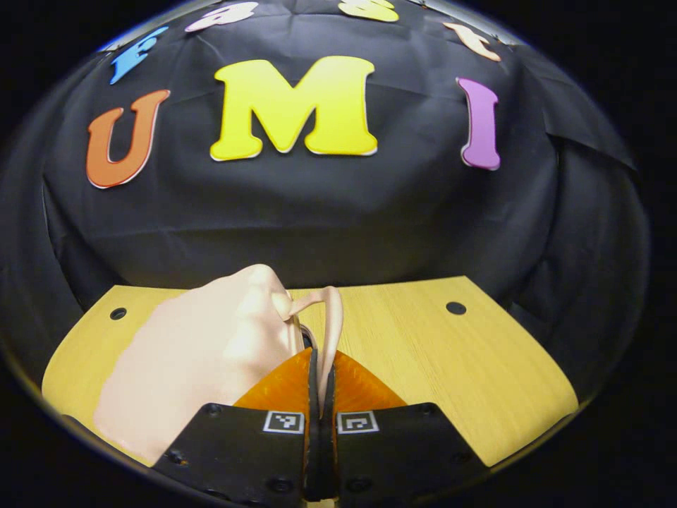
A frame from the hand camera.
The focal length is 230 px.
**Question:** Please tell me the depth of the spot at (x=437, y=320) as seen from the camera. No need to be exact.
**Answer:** 45 centimeters

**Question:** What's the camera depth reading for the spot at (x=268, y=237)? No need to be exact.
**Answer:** 48 centimeters

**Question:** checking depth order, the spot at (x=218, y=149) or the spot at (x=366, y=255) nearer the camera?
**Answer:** The spot at (x=218, y=149)

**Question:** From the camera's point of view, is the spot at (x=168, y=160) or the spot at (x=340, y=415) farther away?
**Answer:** The spot at (x=168, y=160)

